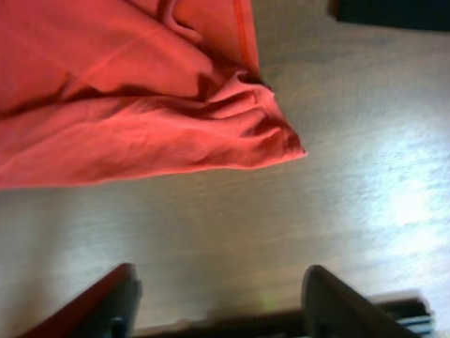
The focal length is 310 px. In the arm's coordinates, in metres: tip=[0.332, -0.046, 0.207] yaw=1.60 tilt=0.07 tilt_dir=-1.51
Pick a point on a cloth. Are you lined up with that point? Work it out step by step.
Cloth: pixel (85, 92)
Spot straight below the gripper: (237, 114)
Error right in the picture: about -0.146 m
Error up in the picture: about 0.015 m
Picture right, in the arm's axes = (cos(yaw), sin(yaw)) = (cos(1.60), sin(1.60)) = (-0.029, 1.000)
Picture up, in the arm's axes = (-sin(yaw), cos(yaw)) = (-1.000, -0.029)
Move = error right * picture right + error up * picture up = -0.146 * (-0.029, 1.000) + 0.015 * (-1.000, -0.029) = (-0.011, -0.146) m
New position = tip + move = (0.332, -0.046) + (-0.011, -0.146) = (0.321, -0.192) m
Length of the move = sqrt((-0.011)^2 + (-0.146)^2) = 0.146 m
Lined up (within 0.02 m)? 0.146 >= 0.02, so no
